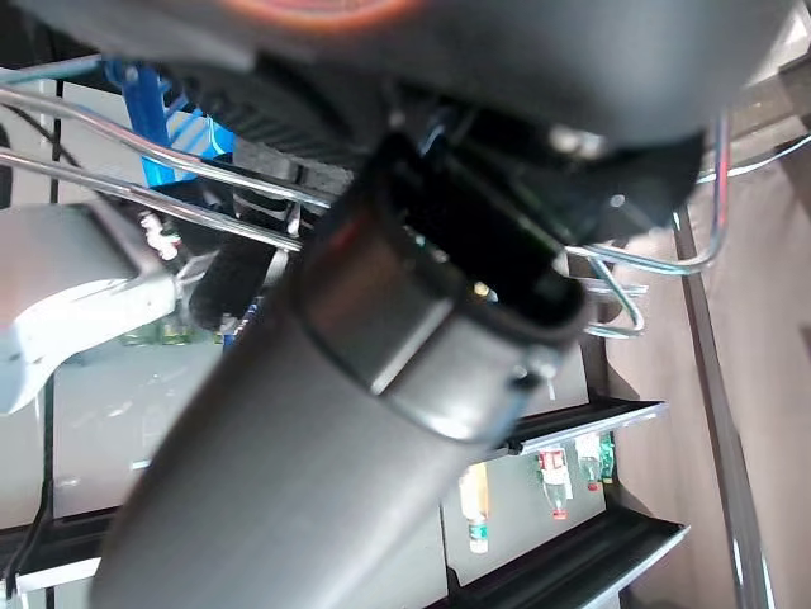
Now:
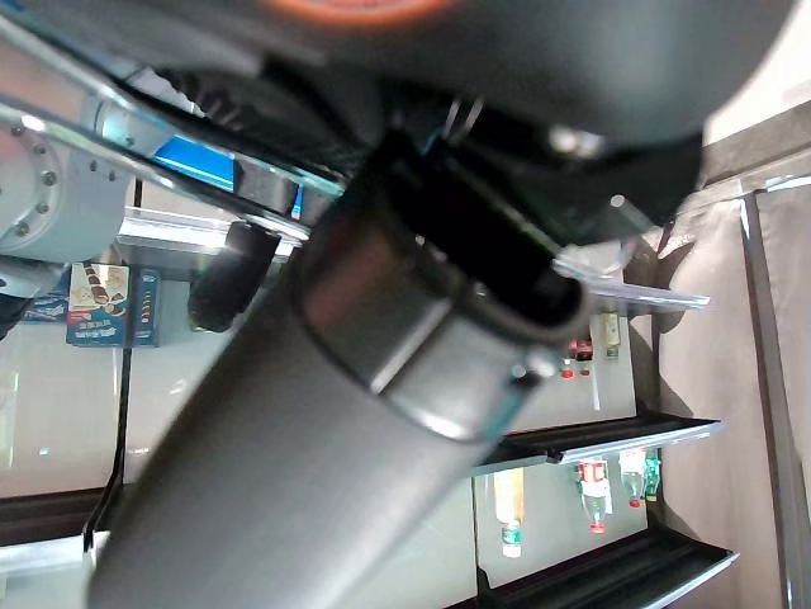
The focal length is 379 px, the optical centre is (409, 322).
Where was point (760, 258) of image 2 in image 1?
[690, 246]
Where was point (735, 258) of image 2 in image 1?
[668, 247]
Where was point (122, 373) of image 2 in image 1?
[45, 395]
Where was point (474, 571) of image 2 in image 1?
[444, 571]
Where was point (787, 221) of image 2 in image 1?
[712, 211]
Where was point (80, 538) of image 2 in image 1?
[3, 583]
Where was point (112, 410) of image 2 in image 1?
[35, 438]
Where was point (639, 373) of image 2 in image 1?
[588, 361]
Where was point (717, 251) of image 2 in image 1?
[652, 243]
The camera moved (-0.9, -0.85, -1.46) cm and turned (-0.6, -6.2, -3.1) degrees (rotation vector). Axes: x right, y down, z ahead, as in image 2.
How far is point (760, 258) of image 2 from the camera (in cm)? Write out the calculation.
Match in image 1: (690, 246)
Lens distortion: small
Corrected for the turn = (690, 246) rotated by (0.6, 6.2, 3.1) degrees = (764, 252)
Parallax in y = 252 - 258 = -6 px, too small to triangulate
Depth ≈ 110.2 cm
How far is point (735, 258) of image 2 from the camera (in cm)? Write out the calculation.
Match in image 1: (668, 247)
Lens distortion: small
Corrected for the turn = (668, 247) rotated by (0.6, 6.2, 3.1) degrees = (738, 253)
Parallax in y = 253 - 258 = -5 px, too small to triangulate
Depth ≈ 115.5 cm
